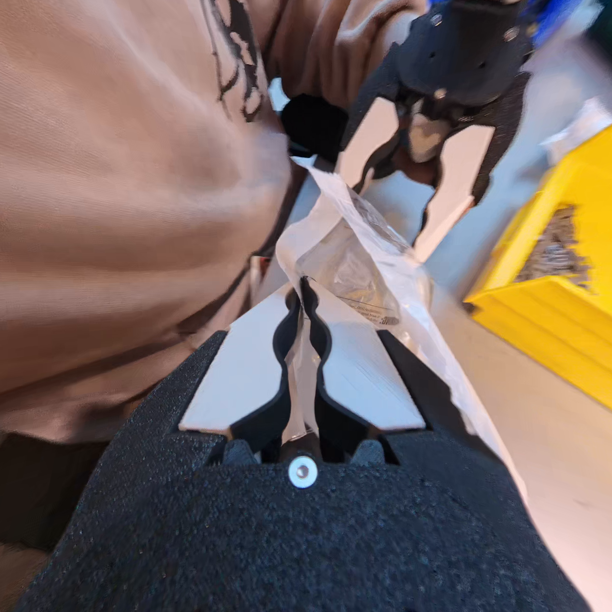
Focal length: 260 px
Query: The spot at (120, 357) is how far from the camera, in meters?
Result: 0.223 m
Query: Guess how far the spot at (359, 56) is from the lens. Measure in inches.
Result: 9.4 in
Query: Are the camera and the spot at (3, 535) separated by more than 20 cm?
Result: yes
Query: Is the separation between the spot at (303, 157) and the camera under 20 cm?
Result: no
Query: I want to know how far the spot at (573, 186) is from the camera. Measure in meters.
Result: 0.275 m
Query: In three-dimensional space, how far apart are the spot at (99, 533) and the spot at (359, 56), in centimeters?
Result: 34.4 cm
